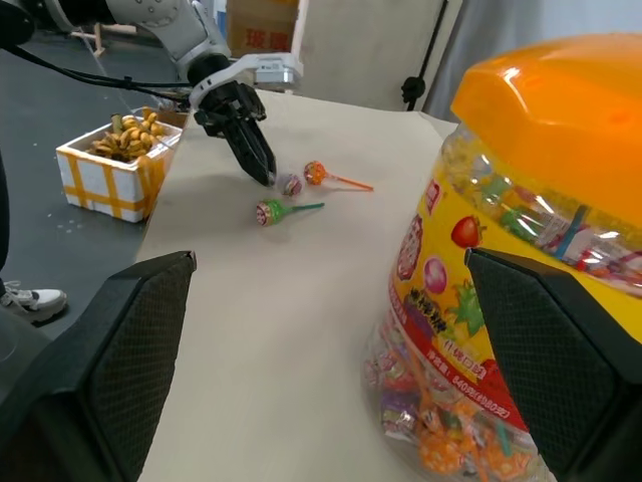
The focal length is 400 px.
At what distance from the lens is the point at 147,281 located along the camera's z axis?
7.5cm

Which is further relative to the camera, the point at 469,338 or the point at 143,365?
the point at 469,338

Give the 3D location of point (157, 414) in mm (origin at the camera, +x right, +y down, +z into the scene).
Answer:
(-31, 35, 78)

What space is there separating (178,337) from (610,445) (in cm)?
8.3

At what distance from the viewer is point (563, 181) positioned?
0.118 meters

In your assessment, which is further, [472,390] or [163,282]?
[472,390]

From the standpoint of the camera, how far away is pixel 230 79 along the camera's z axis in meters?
0.382

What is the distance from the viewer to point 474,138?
155 mm

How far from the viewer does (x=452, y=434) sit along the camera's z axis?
0.198 m

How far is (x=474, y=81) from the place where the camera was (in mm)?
153

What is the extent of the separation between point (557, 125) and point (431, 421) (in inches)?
6.21

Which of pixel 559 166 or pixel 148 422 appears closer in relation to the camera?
pixel 148 422

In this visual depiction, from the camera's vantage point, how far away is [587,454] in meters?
0.062

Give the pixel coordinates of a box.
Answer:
[113,153]

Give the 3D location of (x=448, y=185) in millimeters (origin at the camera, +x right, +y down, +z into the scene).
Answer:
(55, -21, 161)

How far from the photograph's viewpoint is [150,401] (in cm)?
7.4

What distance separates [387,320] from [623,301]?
115 millimetres

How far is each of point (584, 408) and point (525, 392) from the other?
0.053 feet
